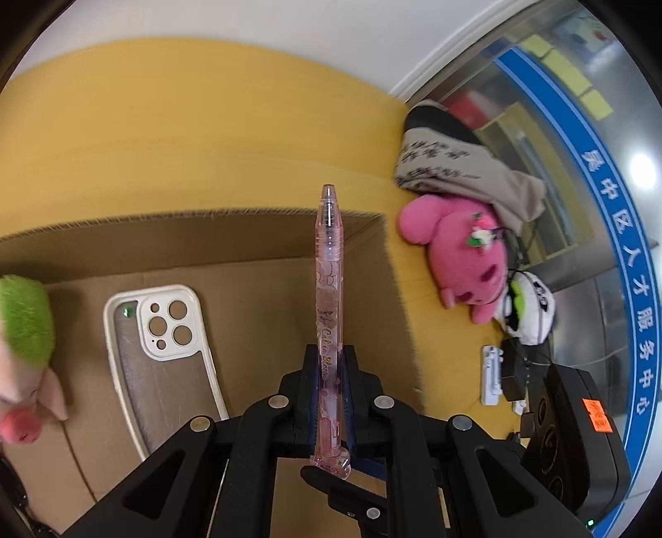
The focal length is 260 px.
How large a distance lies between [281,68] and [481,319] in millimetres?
596

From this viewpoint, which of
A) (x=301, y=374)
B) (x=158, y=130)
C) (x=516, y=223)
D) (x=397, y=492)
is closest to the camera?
(x=397, y=492)

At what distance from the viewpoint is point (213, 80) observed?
0.851 ft

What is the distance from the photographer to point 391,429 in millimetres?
63

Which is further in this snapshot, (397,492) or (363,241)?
(363,241)

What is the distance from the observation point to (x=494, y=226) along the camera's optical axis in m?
0.27

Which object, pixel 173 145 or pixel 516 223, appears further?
pixel 516 223

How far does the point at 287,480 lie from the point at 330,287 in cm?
17.6

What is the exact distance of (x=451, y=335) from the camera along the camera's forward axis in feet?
1.12

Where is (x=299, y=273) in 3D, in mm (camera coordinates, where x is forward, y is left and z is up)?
(230, 26, 11)

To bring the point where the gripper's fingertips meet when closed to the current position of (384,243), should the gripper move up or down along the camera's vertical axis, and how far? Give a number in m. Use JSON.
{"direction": "up", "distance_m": 0.066}

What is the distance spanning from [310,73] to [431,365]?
585 mm

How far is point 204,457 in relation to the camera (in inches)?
1.96

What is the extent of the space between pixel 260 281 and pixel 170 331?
8.5 cm

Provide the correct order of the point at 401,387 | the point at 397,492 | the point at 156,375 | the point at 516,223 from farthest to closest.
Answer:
1. the point at 516,223
2. the point at 401,387
3. the point at 156,375
4. the point at 397,492

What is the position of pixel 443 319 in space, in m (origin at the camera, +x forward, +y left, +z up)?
(0.342, -0.169, -0.049)

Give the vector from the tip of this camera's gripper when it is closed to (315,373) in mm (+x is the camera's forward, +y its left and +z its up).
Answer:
(-39, 5, 2)

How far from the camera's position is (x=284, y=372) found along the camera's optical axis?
194 millimetres

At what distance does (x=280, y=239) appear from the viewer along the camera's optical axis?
0.18 m

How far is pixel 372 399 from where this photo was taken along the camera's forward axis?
7.7 centimetres

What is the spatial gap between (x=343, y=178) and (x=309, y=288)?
0.580ft

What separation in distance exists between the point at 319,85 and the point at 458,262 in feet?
1.41

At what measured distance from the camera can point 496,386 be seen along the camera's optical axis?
1.145ft

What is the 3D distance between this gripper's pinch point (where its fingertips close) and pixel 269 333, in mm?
82

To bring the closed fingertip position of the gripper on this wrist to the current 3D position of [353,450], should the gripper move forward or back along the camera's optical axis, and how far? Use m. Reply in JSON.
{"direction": "back", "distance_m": 0.067}

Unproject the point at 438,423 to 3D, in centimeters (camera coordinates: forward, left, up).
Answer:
(6.6, -3.5, -4.3)

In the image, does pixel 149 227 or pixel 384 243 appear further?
pixel 384 243
